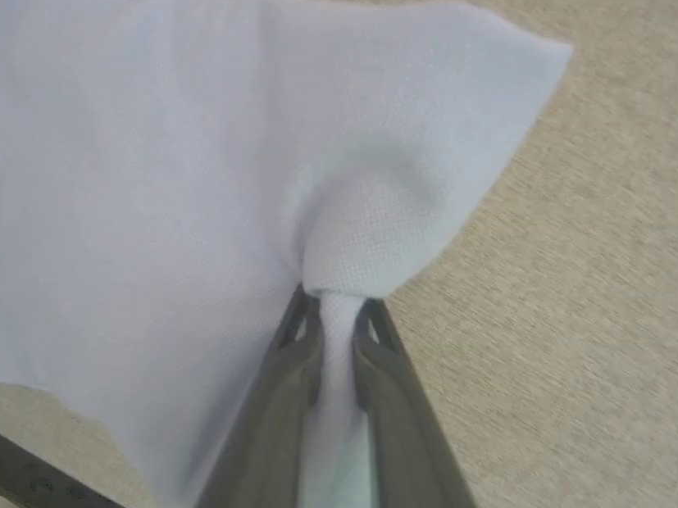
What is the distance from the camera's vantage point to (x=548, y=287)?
0.555 ft

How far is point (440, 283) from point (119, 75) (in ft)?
0.50

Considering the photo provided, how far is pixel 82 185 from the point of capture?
158 mm

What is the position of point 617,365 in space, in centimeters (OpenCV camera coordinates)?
(11.6, 4.7, 17.2)

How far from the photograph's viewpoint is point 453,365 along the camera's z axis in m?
0.17

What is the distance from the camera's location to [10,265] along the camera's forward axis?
0.17m

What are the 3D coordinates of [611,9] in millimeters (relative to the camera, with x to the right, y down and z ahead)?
(117, -105, 174)

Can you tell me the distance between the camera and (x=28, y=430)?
17.9cm

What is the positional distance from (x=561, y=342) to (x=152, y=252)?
0.17 m

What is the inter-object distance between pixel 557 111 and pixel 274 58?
0.12 m

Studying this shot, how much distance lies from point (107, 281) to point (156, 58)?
0.298 ft

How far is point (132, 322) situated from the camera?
0.16 meters

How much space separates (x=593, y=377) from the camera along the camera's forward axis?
172 millimetres

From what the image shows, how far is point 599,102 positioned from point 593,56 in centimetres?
2.0

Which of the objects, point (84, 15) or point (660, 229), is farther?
point (660, 229)

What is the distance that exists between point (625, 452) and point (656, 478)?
0.77 inches

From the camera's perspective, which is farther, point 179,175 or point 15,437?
point 15,437

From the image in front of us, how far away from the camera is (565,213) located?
17.0cm

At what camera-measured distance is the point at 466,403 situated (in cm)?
17.0

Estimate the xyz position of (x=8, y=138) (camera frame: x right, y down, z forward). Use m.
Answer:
(-0.136, -0.048, 0.159)

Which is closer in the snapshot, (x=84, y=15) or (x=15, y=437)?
(x=84, y=15)
